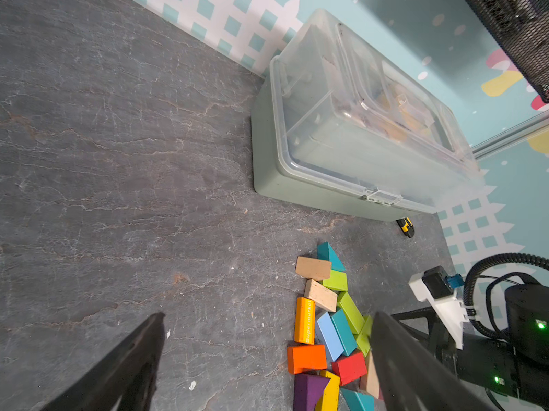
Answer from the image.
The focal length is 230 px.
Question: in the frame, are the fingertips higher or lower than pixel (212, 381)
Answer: Higher

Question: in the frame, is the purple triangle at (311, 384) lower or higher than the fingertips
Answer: Lower

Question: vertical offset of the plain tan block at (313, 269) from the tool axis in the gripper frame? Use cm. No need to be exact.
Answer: Down 19 centimeters

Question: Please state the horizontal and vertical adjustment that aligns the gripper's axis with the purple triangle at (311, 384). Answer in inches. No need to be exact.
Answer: Right 2 inches / down 10 inches

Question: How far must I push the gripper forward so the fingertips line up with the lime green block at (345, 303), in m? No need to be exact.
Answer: 0.22 meters

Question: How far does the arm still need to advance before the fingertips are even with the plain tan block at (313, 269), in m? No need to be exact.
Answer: 0.24 meters

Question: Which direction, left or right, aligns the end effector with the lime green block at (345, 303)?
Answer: Right

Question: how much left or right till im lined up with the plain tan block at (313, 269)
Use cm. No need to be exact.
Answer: Right 8 centimeters

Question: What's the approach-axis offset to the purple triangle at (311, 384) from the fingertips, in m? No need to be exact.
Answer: 0.10 meters

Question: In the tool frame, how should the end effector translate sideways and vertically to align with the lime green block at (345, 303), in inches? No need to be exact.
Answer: Right 5 inches / down 10 inches

